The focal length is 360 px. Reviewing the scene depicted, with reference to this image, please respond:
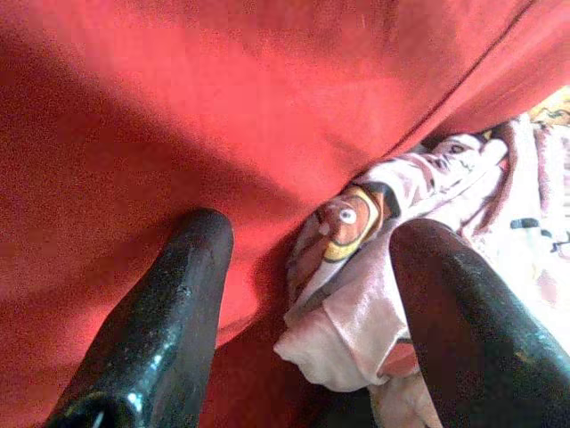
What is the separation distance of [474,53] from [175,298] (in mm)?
129

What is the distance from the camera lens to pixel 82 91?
2.51 inches

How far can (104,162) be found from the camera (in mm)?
78

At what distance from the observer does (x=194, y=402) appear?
0.067 m

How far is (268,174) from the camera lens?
0.359 ft

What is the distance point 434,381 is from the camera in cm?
7.8

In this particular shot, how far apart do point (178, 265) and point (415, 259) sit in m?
0.057

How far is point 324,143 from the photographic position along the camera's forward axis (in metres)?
0.124

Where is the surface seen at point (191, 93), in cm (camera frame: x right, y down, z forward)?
(-2.0, -2.5, 7.5)

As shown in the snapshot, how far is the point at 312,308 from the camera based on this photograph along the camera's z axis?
29.2 centimetres

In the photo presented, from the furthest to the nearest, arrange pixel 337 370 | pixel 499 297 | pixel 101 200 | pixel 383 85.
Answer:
pixel 337 370 → pixel 383 85 → pixel 101 200 → pixel 499 297

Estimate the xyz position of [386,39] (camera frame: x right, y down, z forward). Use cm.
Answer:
(2.7, -4.6, 9.6)

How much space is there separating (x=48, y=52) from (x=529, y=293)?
41.3 cm

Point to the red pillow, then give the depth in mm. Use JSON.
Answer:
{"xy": [179, 107], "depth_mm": 76}

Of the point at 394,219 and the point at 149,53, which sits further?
the point at 394,219

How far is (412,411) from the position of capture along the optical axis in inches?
12.12

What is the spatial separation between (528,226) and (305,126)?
0.337 meters

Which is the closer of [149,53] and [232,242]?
[149,53]
